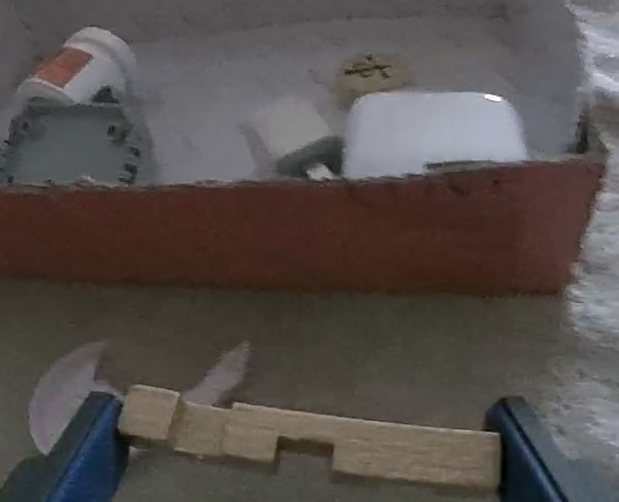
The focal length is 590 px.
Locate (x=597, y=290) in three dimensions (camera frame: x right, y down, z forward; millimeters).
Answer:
(88, 12, 162)

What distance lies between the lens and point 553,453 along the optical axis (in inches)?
3.49

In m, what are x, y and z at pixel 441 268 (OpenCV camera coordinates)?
(0.037, 0.005, 0.160)

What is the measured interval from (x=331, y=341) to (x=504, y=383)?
0.168 ft

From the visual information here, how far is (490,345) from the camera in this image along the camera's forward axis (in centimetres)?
15.8

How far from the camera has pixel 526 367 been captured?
0.15 meters

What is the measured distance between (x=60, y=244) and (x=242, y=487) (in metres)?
0.10

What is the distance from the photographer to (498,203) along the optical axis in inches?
5.45

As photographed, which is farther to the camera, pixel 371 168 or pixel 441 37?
pixel 441 37

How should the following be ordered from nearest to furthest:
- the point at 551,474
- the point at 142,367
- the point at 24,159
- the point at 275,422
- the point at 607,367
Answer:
the point at 551,474 → the point at 275,422 → the point at 607,367 → the point at 142,367 → the point at 24,159

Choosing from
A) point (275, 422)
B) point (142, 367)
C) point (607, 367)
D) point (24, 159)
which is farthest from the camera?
point (24, 159)

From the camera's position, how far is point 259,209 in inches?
5.83

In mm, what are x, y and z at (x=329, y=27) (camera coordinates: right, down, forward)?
(10, -110, 273)

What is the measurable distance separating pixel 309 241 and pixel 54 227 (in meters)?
0.08

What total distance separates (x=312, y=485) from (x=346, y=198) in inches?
2.89

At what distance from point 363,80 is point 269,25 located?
92mm

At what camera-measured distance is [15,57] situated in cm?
29.3

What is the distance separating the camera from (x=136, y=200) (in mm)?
151

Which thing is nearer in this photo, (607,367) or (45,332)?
(607,367)

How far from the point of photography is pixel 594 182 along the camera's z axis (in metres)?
0.13

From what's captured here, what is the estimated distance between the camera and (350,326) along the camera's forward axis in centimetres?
16.9

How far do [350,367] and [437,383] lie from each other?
25mm

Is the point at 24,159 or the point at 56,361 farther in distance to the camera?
the point at 24,159
